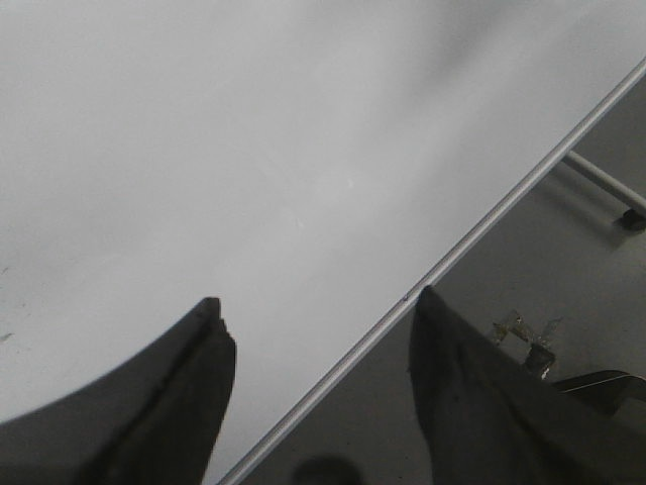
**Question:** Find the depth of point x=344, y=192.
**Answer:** 37.9 cm from the camera.

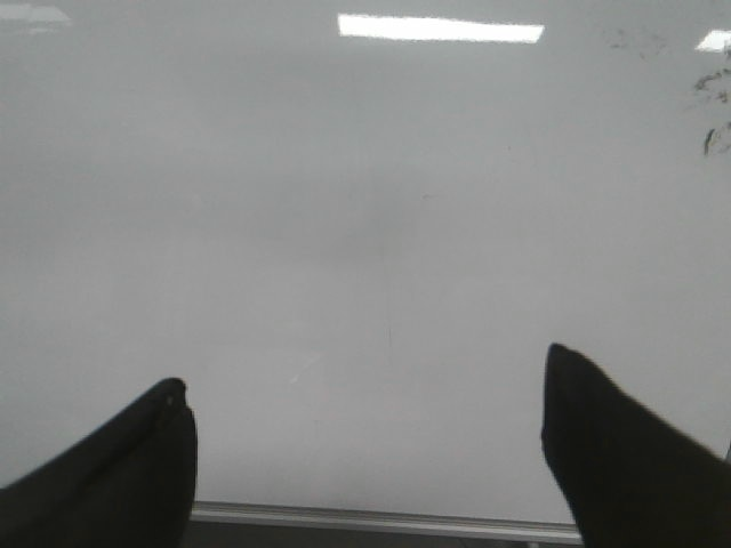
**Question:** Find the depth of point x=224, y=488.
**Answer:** 42.8 cm from the camera.

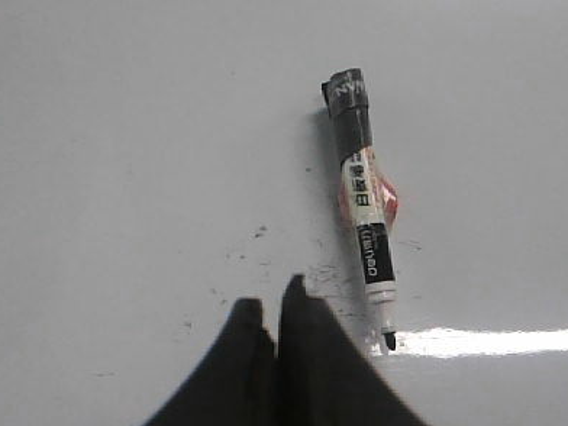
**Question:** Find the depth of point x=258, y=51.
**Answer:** 38.9 cm from the camera.

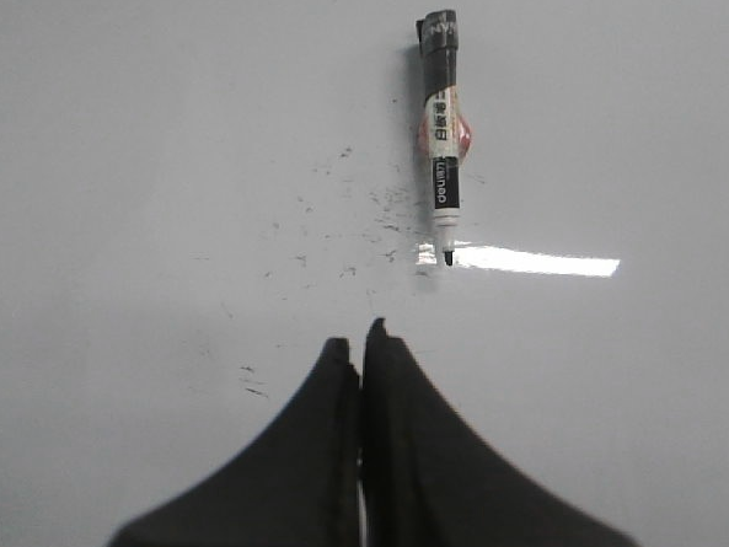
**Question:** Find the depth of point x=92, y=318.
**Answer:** 34.2 cm from the camera.

